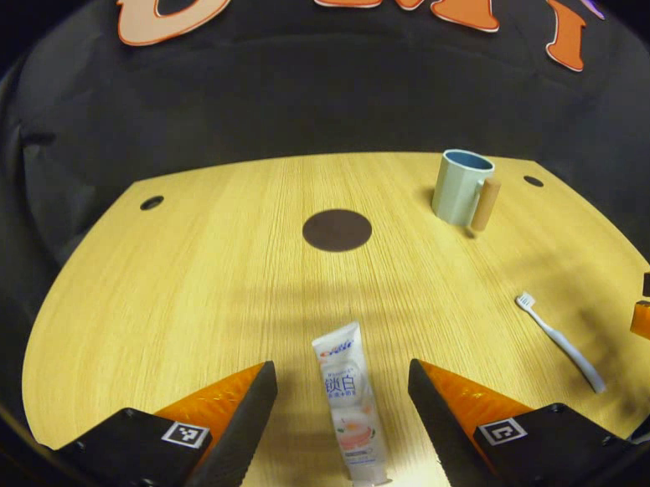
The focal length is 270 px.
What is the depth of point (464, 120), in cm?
45.0
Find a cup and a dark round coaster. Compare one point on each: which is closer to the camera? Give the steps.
Cup: pixel (465, 190), depth: about 28.5 cm
Dark round coaster: pixel (335, 228), depth: about 31.5 cm
Depths: 28.5 < 31.5
Answer: cup
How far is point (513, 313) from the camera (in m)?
0.218
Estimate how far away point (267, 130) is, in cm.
42.6
